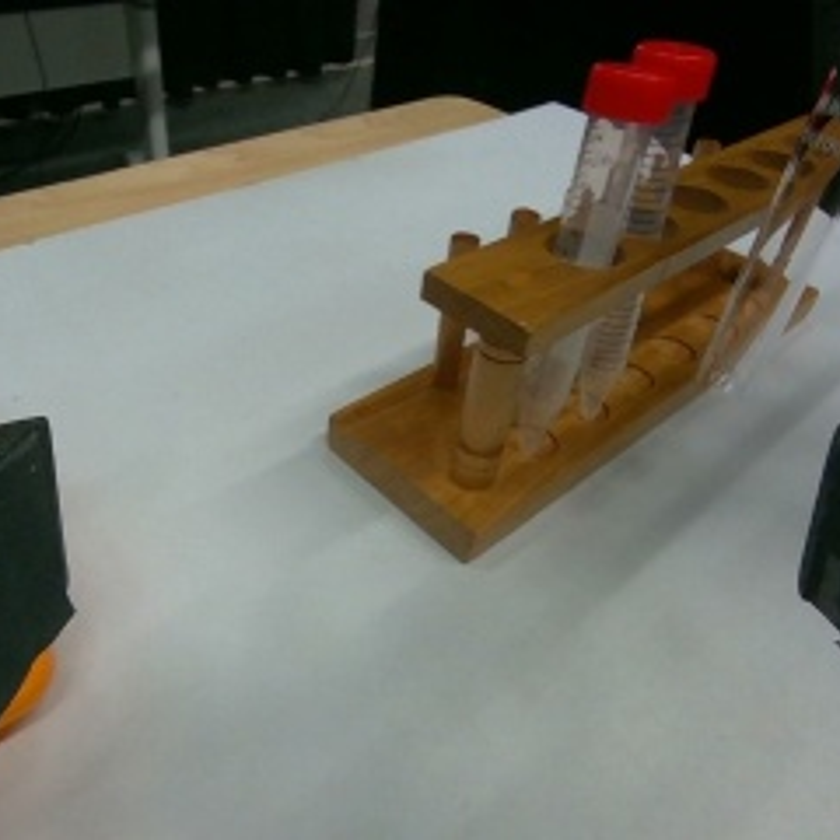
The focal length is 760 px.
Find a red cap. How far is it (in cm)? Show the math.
Pixel: (631, 92)
Edge pixels: (590, 87), (673, 99)
Apparent size = √((673 - 590)² + (99 - 87)²) = 84 px
Real size ≈ 2.0 cm
Depth = focal length × real size / apparent size = 760 × 2.0 / 84 = 18.1 cm
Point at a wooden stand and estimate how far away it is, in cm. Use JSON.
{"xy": [418, 435], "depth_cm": 25.4}
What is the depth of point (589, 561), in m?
0.238
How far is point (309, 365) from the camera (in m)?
0.303
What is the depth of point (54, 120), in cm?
205.3
